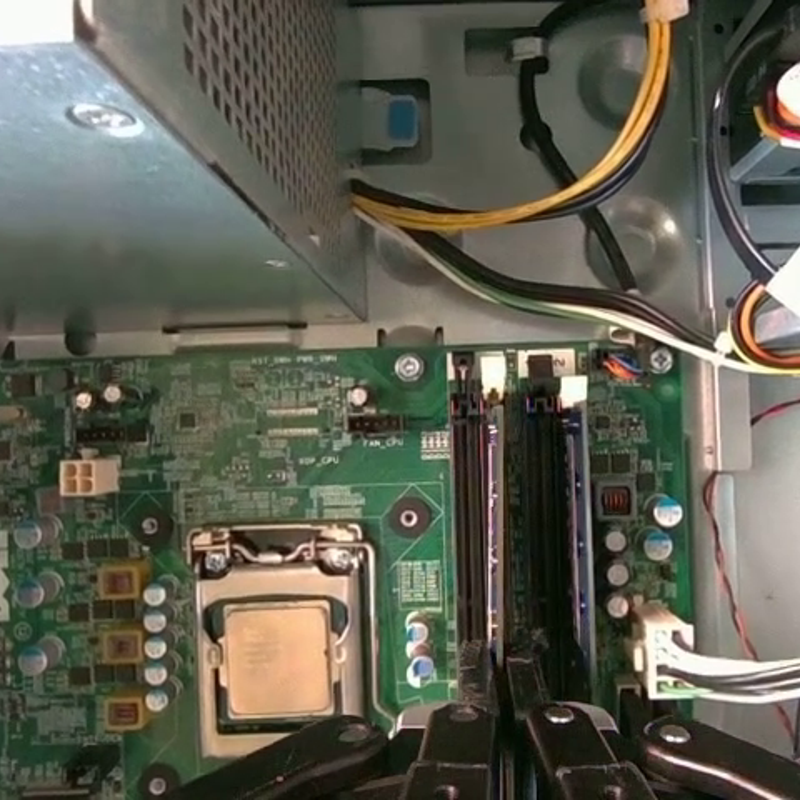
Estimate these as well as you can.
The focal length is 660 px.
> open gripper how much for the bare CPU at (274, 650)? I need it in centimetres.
It's about 3.1 centimetres across.
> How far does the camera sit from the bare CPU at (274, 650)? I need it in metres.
The bare CPU at (274, 650) sits about 0.185 metres away.
